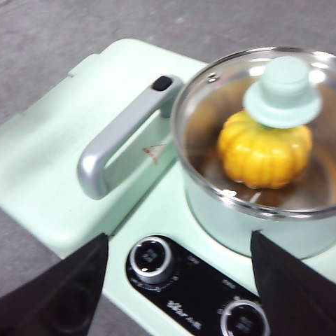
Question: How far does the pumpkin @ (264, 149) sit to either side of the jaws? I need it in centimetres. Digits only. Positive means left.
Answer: -7.3

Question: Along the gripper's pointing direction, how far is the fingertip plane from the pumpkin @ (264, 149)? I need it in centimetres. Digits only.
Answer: 14.8

